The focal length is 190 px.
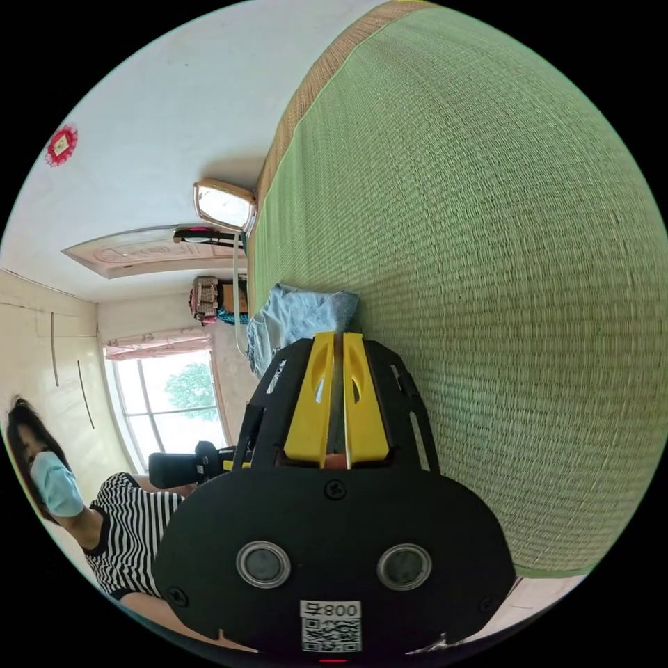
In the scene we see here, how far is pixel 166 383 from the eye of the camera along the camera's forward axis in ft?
8.814

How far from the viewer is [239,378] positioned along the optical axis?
10.349ft

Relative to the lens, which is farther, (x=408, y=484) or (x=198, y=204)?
(x=198, y=204)

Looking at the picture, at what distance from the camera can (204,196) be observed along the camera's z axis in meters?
0.733

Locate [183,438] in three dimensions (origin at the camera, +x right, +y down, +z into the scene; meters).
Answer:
(-3.047, 1.952, 2.883)

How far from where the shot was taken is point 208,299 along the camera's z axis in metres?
2.156

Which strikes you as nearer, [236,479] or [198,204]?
[236,479]

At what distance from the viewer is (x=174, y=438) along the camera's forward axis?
109.48 inches

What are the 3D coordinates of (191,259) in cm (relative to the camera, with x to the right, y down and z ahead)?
(-166.7, -93.6, 177.6)

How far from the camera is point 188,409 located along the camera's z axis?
2.924 meters

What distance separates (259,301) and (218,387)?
2.958 m

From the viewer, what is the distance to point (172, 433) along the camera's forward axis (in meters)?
2.772

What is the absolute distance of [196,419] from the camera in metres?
3.007

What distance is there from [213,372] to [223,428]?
43.44 inches

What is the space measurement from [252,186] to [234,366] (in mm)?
2917

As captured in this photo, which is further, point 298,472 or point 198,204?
point 198,204

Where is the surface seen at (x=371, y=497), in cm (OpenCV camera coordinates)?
(0.9, 4.2, 4.2)

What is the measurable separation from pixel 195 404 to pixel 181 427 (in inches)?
25.15

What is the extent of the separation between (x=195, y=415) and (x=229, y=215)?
3.635 m

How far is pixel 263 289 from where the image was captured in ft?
2.358
